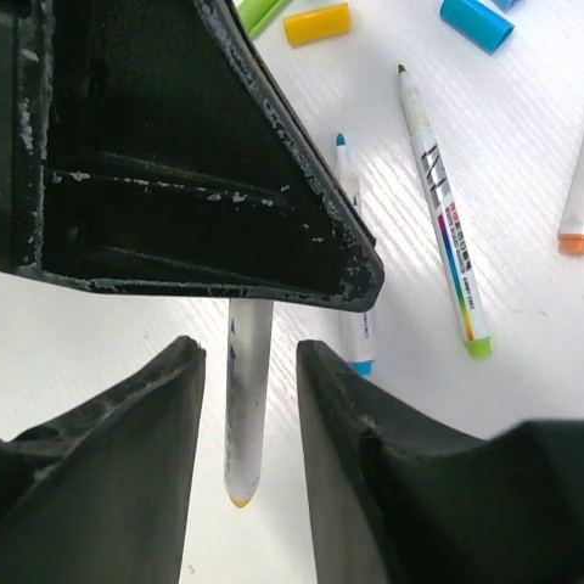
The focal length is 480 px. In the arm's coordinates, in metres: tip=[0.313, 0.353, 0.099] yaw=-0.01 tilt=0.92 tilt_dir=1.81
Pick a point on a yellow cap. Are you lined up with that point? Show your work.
Yellow cap: at (313, 24)
Where the gripper would land if lowered straight down: (249, 348)
Error right in the image ≈ 0.006 m
Error up in the image ≈ 0.143 m
Image right, in the arm's axes = (cos(yaw), sin(yaw)) = (cos(-0.01), sin(-0.01)) = (1.000, -0.010)
Image up, in the arm's axes = (-sin(yaw), cos(yaw)) = (0.010, 1.000)
Move = error right × image right + error up × image up = 0.006 × (1.000, -0.010) + 0.143 × (0.010, 1.000) = (0.007, 0.143) m
Goal = tip + move = (0.313, 0.353) + (0.007, 0.143) = (0.320, 0.496) m
Distance to move = √(0.007² + 0.143²) = 0.143 m
Lined up (within 0.02 m)? 0.143 ≥ 0.02, so no
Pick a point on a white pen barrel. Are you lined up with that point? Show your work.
White pen barrel: at (251, 316)
Where the gripper would land if lowered straight down: (249, 348)
Error right in the image ≈ 0.006 m
Error up in the image ≈ 0.010 m
Image right, in the arm's axes = (cos(yaw), sin(yaw)) = (cos(-0.01), sin(-0.01)) = (1.000, -0.010)
Image up, in the arm's axes = (-sin(yaw), cos(yaw)) = (0.010, 1.000)
Move = error right × image right + error up × image up = 0.006 × (1.000, -0.010) + 0.010 × (0.010, 1.000) = (0.006, 0.010) m
Goal = tip + move = (0.313, 0.353) + (0.006, 0.010) = (0.319, 0.363) m
Distance to move = √(0.006² + 0.010²) = 0.012 m
Lined up (within 0.02 m)? 0.012 < 0.02, so yes
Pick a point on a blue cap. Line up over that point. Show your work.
Blue cap: at (483, 21)
Where the gripper would land if lowered straight down: (249, 348)
Error right in the image ≈ 0.078 m
Error up in the image ≈ 0.132 m
Image right, in the arm's axes = (cos(yaw), sin(yaw)) = (cos(-0.01), sin(-0.01)) = (1.000, -0.010)
Image up, in the arm's axes = (-sin(yaw), cos(yaw)) = (0.010, 1.000)
Move = error right × image right + error up × image up = 0.078 × (1.000, -0.010) + 0.132 × (0.010, 1.000) = (0.079, 0.131) m
Goal = tip + move = (0.313, 0.353) + (0.079, 0.131) = (0.392, 0.484) m
Distance to move = √(0.079² + 0.131²) = 0.153 m
Lined up to begin with (within 0.02 m)? 0.153 ≥ 0.02, so no
